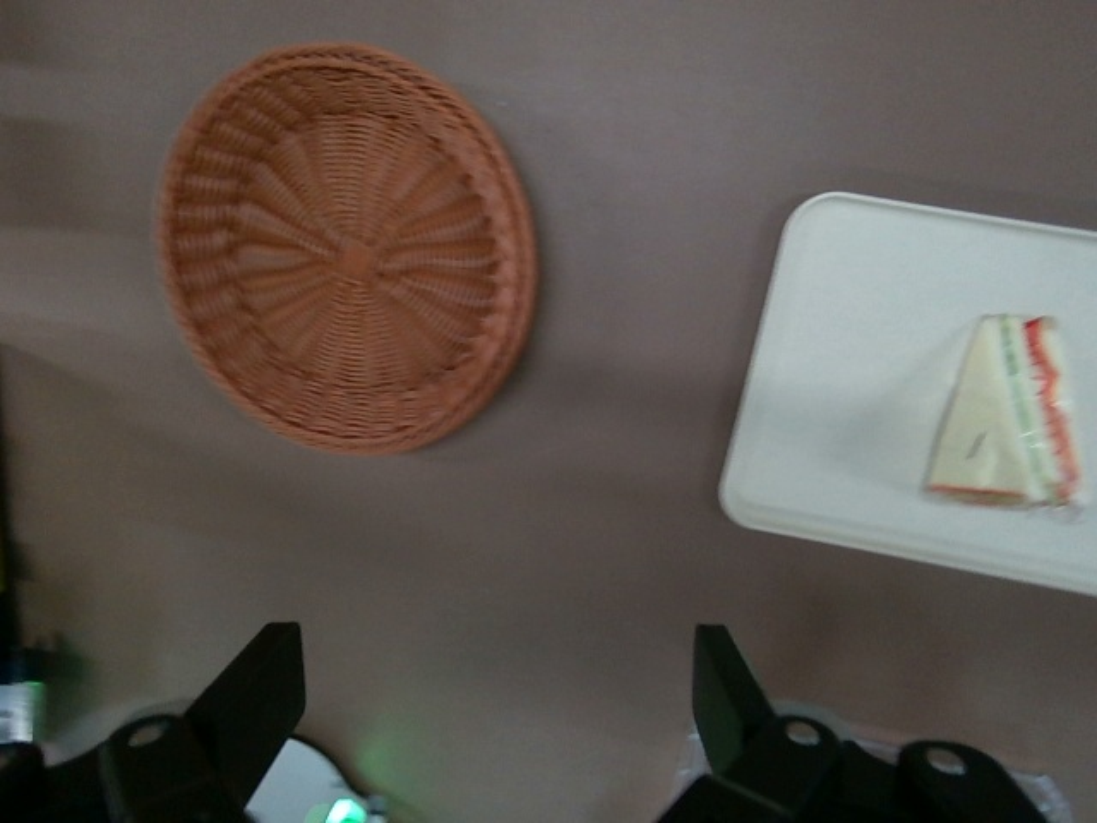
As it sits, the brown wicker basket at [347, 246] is 2.3 inches tall.
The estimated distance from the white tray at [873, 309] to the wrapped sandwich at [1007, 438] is 5.6 inches.
